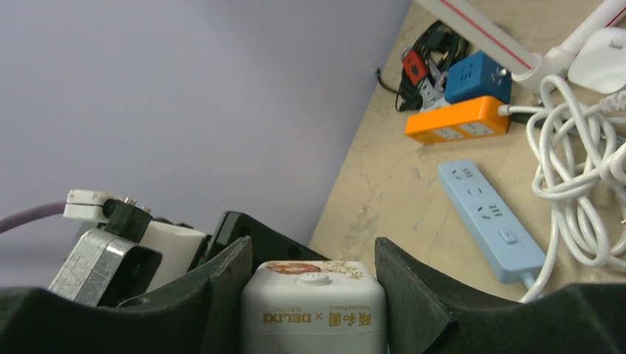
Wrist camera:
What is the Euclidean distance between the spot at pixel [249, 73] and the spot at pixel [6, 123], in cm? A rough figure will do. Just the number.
47
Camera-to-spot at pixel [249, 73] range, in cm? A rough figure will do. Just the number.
72
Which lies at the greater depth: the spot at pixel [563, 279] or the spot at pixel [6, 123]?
spot at pixel [6, 123]
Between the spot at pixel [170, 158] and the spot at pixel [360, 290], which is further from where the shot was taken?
spot at pixel [170, 158]
